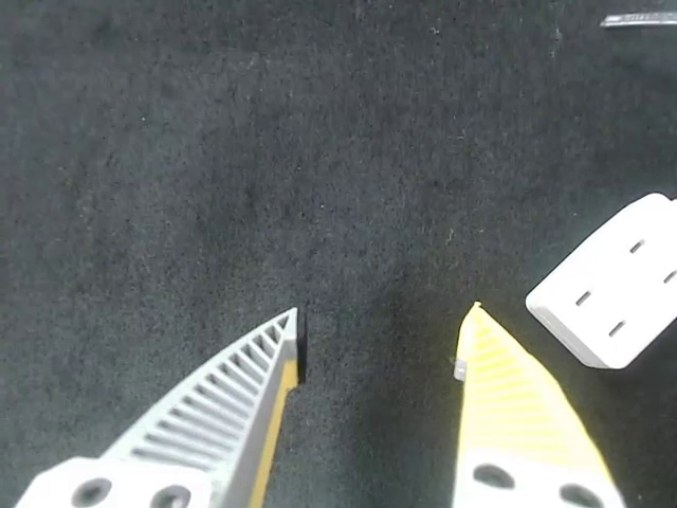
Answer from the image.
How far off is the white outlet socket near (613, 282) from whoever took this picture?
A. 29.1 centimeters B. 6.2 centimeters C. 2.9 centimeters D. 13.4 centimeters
D
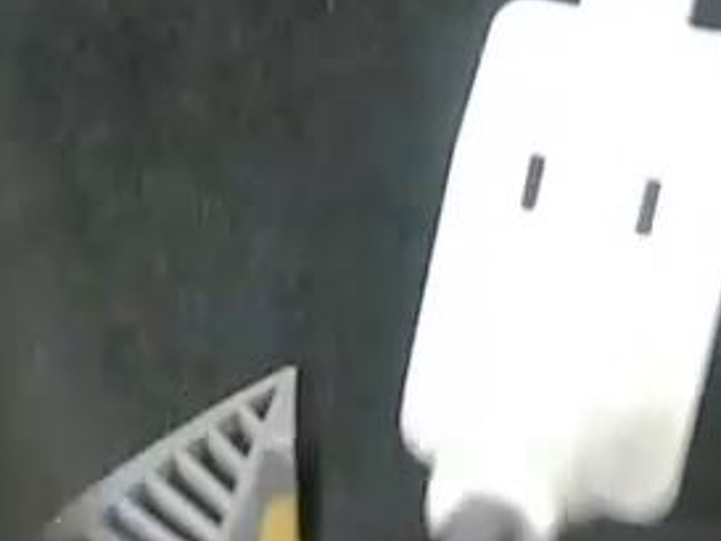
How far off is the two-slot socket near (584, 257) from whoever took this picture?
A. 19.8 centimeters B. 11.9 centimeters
B
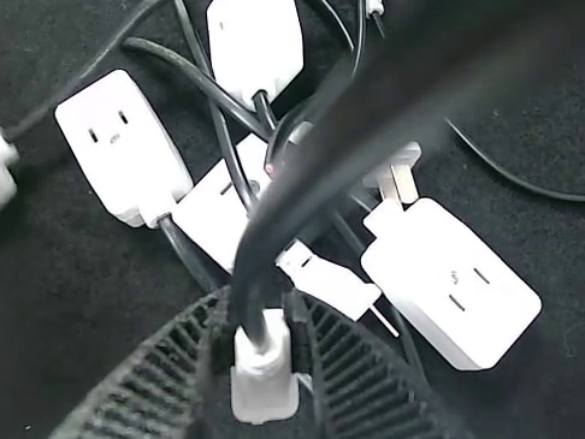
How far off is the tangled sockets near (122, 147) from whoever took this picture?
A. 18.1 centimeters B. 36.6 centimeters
A
